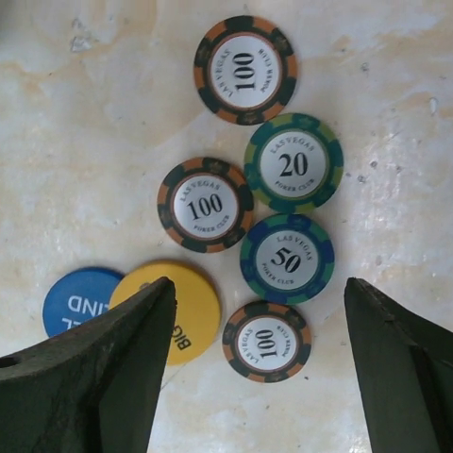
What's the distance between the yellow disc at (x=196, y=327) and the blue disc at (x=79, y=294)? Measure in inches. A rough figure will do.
2 in.
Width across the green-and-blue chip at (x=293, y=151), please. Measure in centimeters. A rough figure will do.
4 cm.
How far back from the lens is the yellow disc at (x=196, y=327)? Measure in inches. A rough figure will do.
7 in.
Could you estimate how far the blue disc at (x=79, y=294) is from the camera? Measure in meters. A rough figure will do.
0.18 m.
